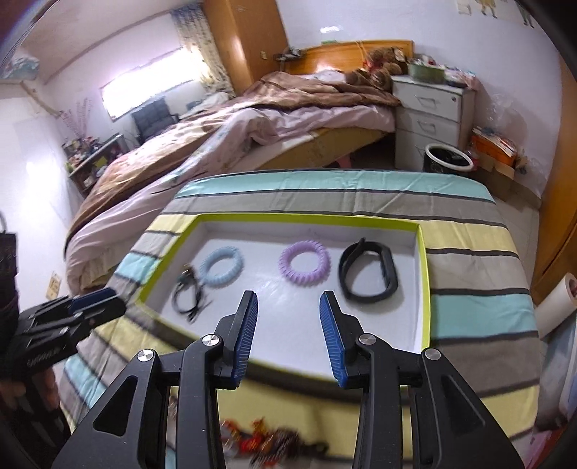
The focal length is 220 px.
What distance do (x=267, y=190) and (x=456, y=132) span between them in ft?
3.403

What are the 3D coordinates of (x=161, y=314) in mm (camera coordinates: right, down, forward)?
(-149, 85, 223)

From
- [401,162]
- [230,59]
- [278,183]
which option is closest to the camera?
[278,183]

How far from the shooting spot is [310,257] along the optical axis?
236 millimetres

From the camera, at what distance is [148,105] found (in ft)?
6.064

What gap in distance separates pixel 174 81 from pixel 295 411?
3177 mm

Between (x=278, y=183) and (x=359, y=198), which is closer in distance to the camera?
(x=359, y=198)

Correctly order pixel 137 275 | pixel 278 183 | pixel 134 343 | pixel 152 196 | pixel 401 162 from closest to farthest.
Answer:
pixel 134 343 → pixel 137 275 → pixel 278 183 → pixel 152 196 → pixel 401 162

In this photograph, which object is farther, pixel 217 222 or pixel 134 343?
pixel 217 222

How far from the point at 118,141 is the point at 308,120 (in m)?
2.287

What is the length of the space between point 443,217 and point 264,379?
0.270 m

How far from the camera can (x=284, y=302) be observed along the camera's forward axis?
205 millimetres

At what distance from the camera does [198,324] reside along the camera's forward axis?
8.13 inches

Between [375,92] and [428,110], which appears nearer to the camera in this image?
[428,110]

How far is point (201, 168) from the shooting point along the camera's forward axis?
64.6 centimetres

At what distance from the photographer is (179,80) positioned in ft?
6.574

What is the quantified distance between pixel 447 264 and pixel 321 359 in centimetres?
15.9

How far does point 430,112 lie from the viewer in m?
0.783

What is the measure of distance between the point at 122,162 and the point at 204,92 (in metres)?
1.679

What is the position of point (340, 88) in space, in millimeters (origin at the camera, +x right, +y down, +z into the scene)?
(313, -899, 1047)

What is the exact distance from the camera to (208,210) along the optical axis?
0.355 meters

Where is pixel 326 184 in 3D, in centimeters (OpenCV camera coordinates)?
(5.9, -8.6, 32.4)

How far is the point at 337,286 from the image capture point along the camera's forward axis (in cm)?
20.4
